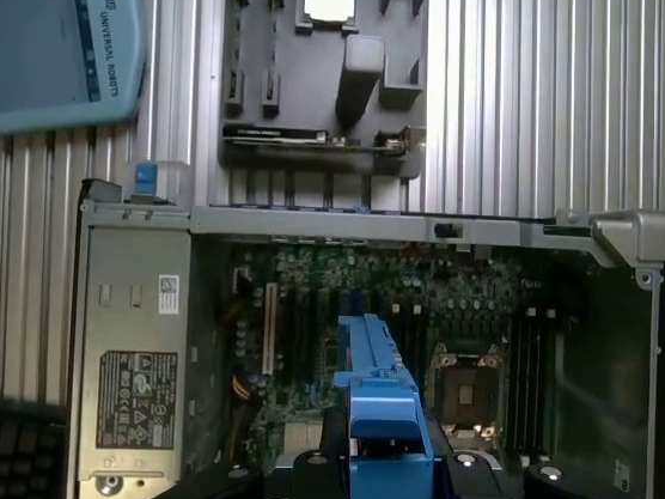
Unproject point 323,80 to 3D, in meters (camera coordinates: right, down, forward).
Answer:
(-0.009, -0.171, 0.474)

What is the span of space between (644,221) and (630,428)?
6.48 inches

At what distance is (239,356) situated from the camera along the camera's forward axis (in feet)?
1.50

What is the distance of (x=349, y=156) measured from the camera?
0.47 m

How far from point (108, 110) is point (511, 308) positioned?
435mm

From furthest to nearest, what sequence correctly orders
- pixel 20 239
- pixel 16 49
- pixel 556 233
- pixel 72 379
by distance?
pixel 20 239 → pixel 16 49 → pixel 556 233 → pixel 72 379

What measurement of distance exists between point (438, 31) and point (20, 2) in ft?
1.33

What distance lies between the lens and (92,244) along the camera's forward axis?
1.023ft

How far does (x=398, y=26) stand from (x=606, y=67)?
0.23 meters

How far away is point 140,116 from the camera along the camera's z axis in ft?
1.54

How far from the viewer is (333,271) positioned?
0.47 meters

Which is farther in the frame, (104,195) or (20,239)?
(20,239)

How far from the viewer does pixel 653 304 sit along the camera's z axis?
0.33 m

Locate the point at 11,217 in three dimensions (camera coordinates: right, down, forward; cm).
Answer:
(-32.3, -3.3, 47.5)

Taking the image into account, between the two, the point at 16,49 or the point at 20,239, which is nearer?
the point at 16,49

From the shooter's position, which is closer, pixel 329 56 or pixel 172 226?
pixel 172 226

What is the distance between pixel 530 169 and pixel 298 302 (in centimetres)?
27.9

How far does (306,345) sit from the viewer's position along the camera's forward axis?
1.528 ft

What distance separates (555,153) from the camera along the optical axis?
49.1 centimetres

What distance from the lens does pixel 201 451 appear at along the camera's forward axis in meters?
0.37

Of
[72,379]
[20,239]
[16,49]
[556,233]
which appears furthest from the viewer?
[20,239]

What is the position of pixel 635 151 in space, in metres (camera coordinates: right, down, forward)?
(0.328, -0.106, 0.495)

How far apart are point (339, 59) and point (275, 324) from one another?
274mm
